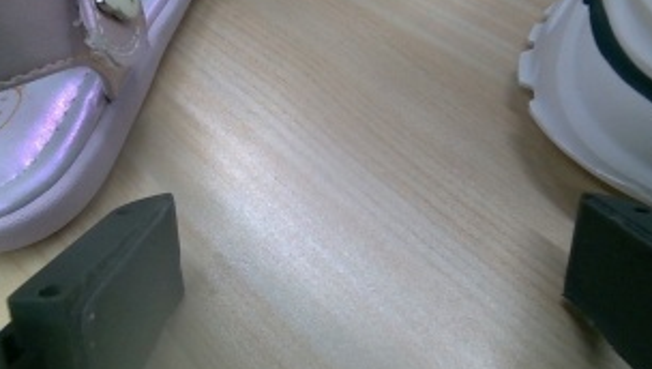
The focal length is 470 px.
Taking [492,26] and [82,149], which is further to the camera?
[492,26]

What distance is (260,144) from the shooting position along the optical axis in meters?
0.118

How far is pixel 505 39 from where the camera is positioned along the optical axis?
13.4cm

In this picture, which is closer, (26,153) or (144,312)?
(144,312)

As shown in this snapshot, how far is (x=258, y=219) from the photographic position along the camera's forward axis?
10.8cm

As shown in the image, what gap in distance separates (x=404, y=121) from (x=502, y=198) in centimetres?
3.1

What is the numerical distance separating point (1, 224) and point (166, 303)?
0.038 meters

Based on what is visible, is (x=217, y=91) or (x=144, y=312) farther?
(x=217, y=91)

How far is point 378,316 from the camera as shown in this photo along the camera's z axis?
97 millimetres

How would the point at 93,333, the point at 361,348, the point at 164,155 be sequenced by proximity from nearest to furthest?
1. the point at 93,333
2. the point at 361,348
3. the point at 164,155

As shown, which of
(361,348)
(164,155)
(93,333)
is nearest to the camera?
(93,333)

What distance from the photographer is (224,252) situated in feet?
0.343

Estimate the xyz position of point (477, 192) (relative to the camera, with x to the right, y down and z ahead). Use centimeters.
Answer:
(3.6, 0.2, 11.0)

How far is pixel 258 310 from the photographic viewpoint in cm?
9.8

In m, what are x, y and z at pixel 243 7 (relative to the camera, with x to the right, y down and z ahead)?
(-0.025, -0.054, 0.143)

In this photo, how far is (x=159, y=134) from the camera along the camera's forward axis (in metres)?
0.120

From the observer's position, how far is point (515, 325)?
95 mm

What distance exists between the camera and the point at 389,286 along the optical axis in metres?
0.100

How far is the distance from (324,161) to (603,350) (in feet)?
0.237

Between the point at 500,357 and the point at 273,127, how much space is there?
75 mm

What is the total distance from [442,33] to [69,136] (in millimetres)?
102

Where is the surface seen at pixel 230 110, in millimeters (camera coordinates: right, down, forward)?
(-25, -19, 123)
